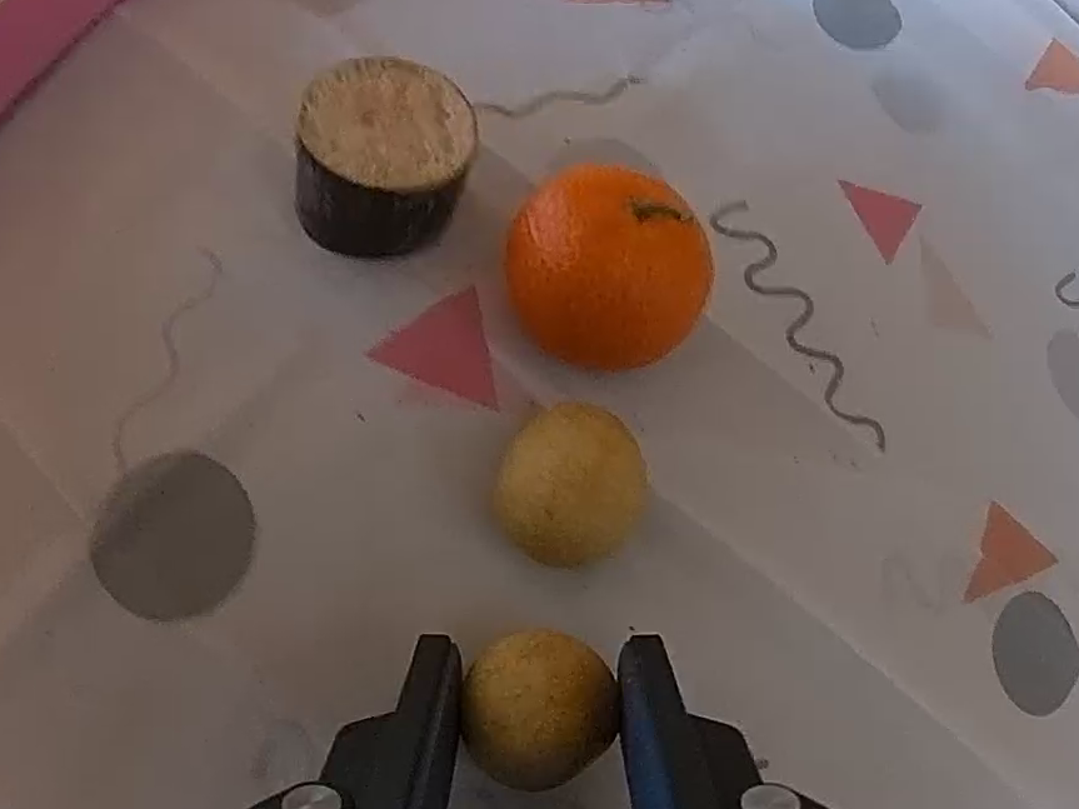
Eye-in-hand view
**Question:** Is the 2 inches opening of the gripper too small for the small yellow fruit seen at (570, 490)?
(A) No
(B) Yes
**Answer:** (A)

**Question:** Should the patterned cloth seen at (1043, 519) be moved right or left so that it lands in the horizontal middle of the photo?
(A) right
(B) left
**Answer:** (B)

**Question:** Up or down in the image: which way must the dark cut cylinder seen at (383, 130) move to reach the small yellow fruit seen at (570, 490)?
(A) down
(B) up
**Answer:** (A)

